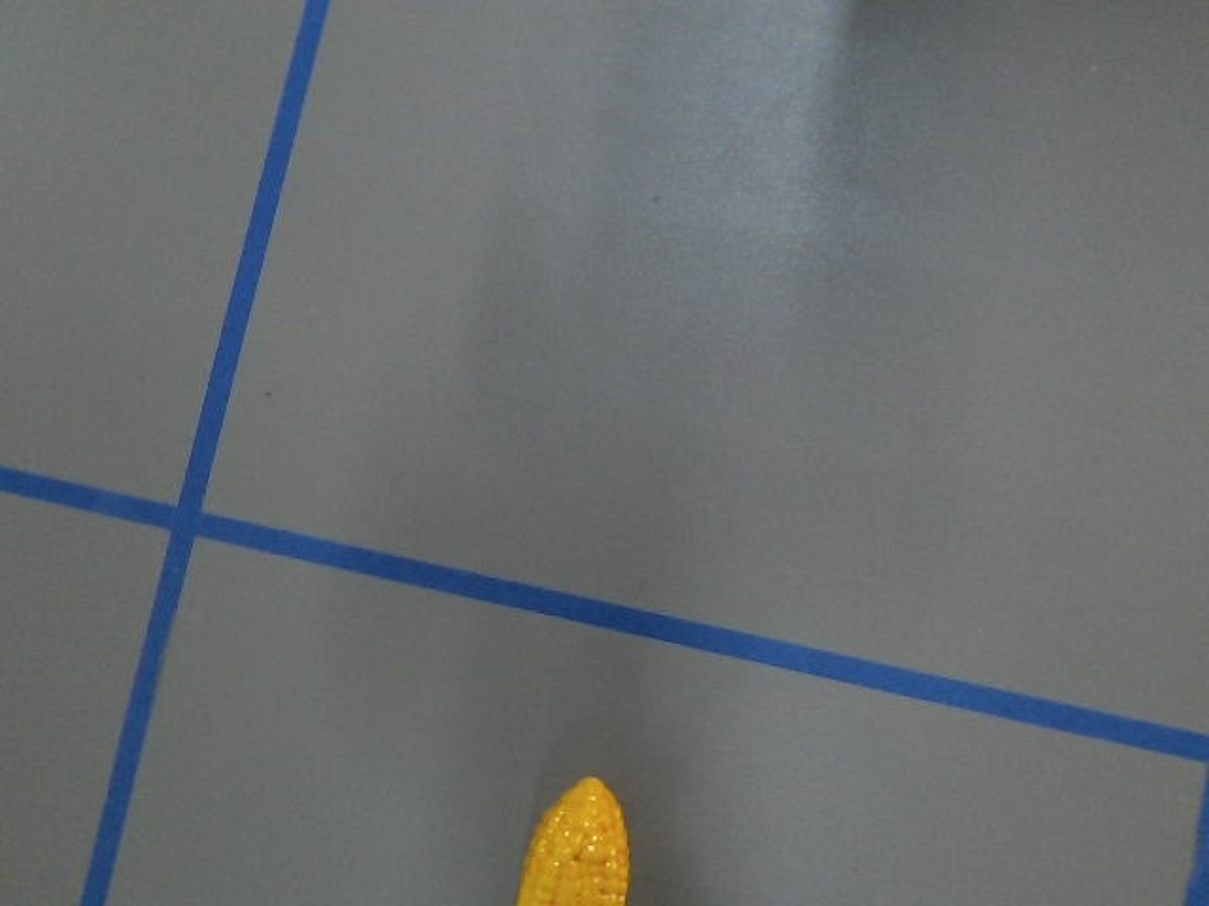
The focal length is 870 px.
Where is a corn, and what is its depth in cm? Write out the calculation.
Pixel: (577, 863)
Endpoints: (531, 841), (626, 841)
Apparent size = 626 - 531 = 95 px
Actual size: about 3.3 cm
Depth = focal length * actual size / apparent size = 870 * 3.3 / 95 = 30.2 cm
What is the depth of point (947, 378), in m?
0.316
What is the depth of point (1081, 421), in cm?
31.3
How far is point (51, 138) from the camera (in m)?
0.336
